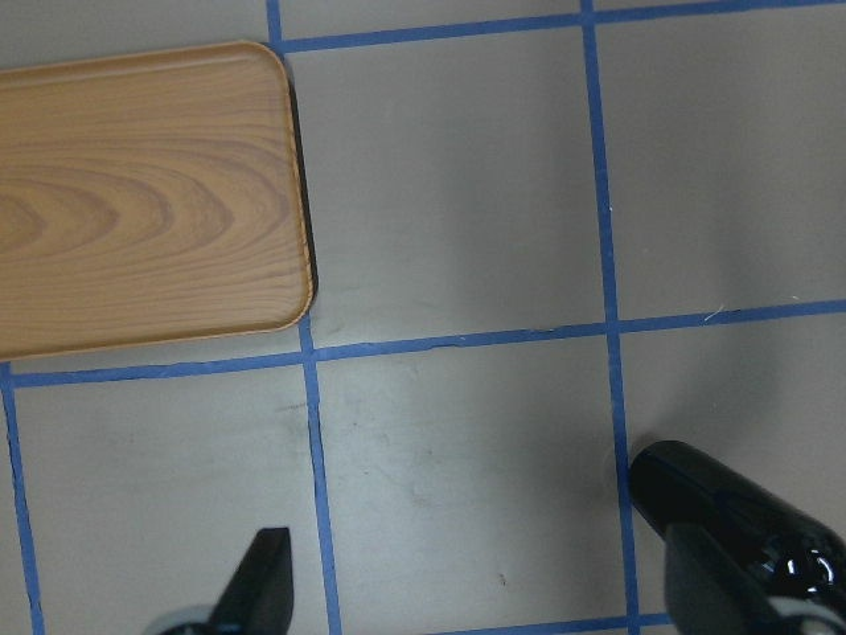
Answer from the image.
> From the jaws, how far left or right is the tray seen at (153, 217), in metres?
0.226 metres left.
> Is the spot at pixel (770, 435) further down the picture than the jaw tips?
No.
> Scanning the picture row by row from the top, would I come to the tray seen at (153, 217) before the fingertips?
Yes.
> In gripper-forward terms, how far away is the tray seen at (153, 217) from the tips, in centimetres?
33.1 centimetres.
